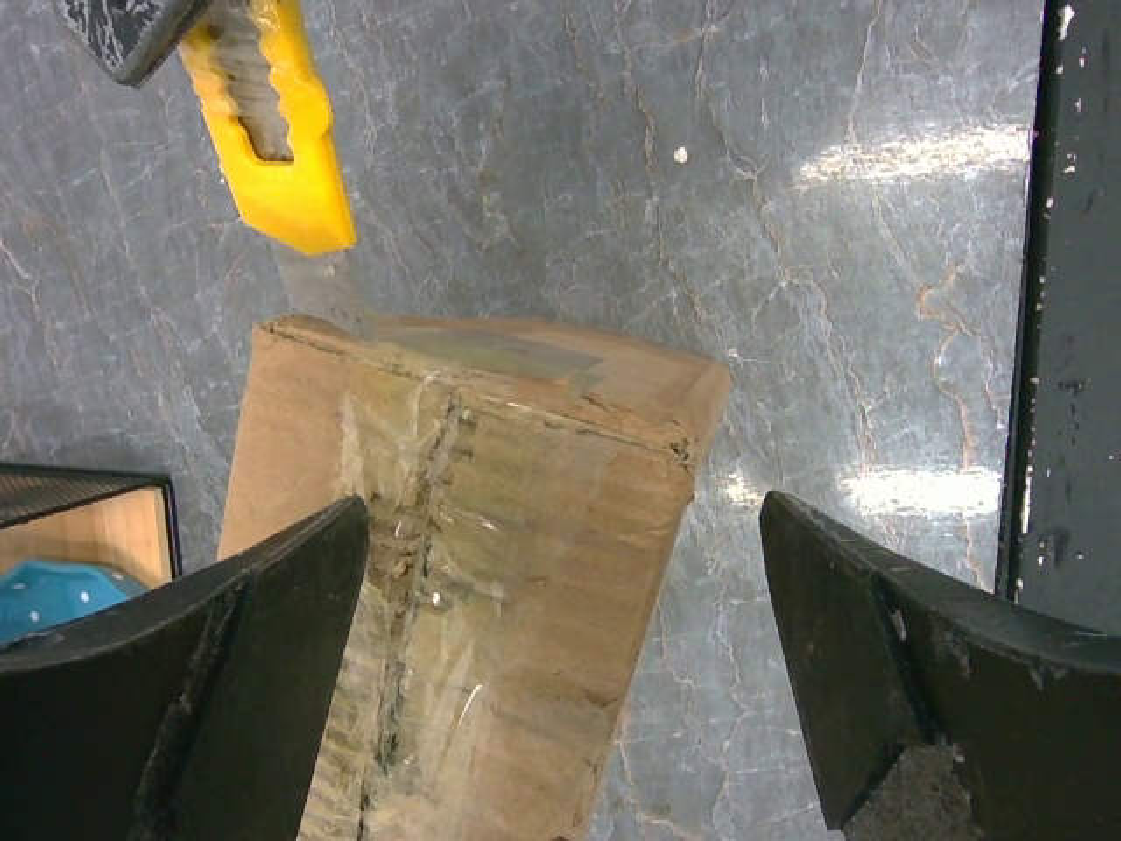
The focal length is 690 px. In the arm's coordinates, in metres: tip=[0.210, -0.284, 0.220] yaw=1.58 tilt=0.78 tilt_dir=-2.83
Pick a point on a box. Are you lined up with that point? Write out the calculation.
Box: at (519, 456)
Going straight down, the gripper lands at: (562, 509)
Error right in the image ≈ -0.006 m
Error up in the image ≈ 0.013 m
Image right, in the arm's axes = (cos(yaw), sin(yaw)) = (cos(1.58), sin(1.58)) = (-0.009, 1.000)
Image up, in the arm's axes = (-sin(yaw), cos(yaw)) = (-1.000, -0.009)
Move = error right · image right + error up · image up = -0.006 · (-0.009, 1.000) + 0.013 · (-1.000, -0.009) = (-0.013, -0.006) m
Target = tip + move = (0.210, -0.284) + (-0.013, -0.006) = (0.197, -0.290) m
Distance to move = √((-0.013)² + (-0.006)²) = 0.014 m
Lined up (within 0.02 m)? 0.014 < 0.02, so yes
